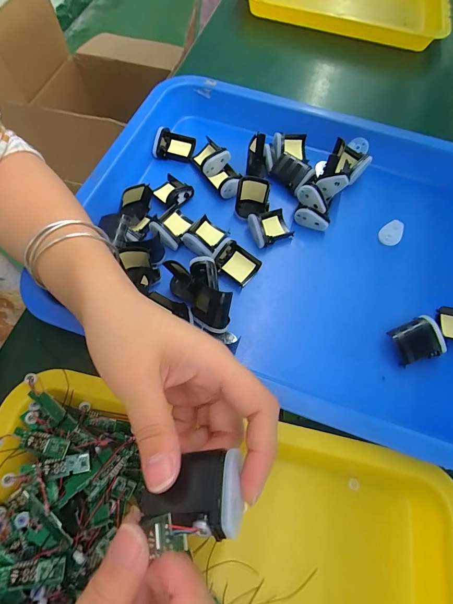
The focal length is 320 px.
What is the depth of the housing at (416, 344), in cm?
28.1
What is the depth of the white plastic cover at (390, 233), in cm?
34.1
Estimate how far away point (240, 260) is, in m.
0.299
